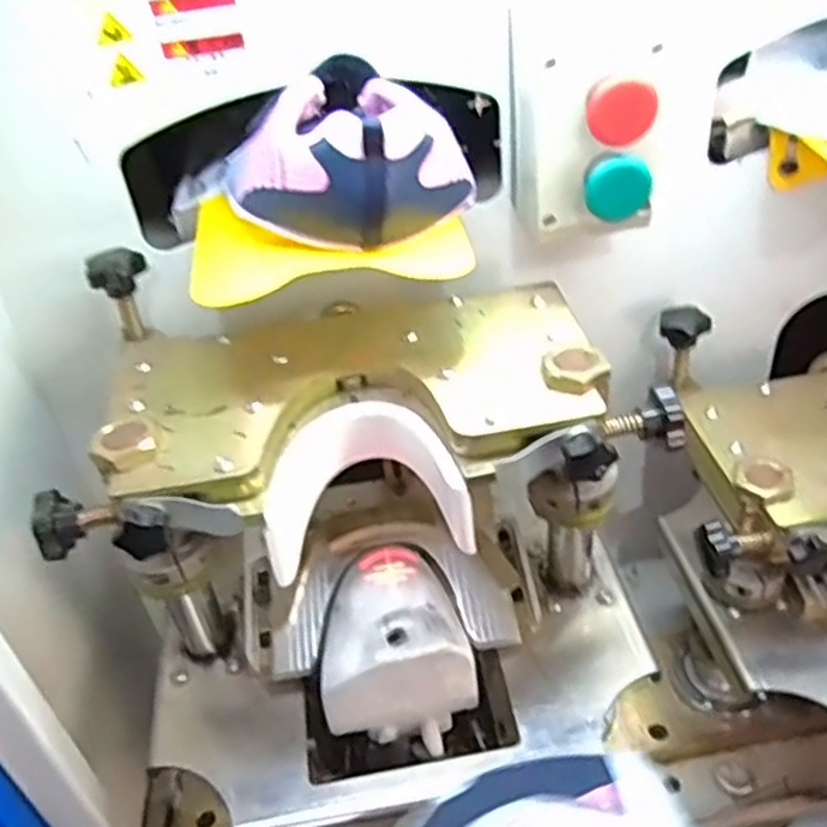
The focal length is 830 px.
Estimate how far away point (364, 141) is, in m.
0.428
